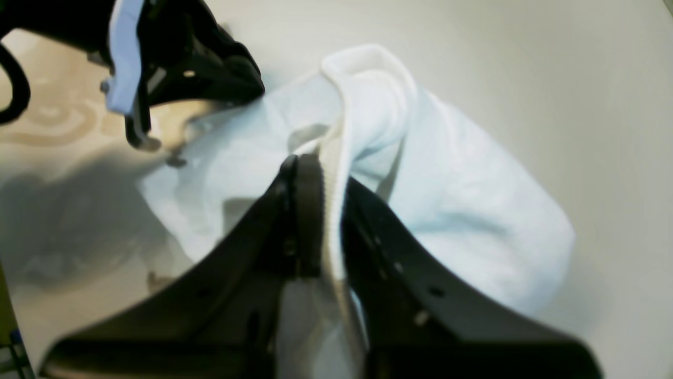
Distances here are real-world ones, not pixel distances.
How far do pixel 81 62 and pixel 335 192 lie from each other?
11.96 inches

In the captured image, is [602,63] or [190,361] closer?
[190,361]

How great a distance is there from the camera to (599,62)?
0.860ft

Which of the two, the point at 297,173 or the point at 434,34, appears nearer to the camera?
the point at 297,173

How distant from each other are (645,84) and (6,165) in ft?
1.887

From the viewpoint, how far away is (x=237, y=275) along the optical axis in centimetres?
6.2

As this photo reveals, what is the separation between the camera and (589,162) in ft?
0.814

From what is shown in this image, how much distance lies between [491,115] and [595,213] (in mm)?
120

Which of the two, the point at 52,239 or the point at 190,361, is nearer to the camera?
the point at 190,361

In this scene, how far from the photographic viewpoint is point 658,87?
10.19 inches

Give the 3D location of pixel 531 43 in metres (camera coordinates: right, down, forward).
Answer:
(0.179, -0.135, 0.264)

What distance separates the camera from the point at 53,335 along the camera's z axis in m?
0.223

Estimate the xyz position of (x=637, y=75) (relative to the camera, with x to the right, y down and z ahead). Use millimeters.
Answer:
(277, -105, 260)

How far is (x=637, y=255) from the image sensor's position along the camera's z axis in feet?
0.777

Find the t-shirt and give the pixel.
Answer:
(462, 210)

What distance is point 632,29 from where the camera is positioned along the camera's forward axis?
26.7 centimetres

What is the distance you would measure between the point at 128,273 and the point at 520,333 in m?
0.274

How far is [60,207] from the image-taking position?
0.238 metres
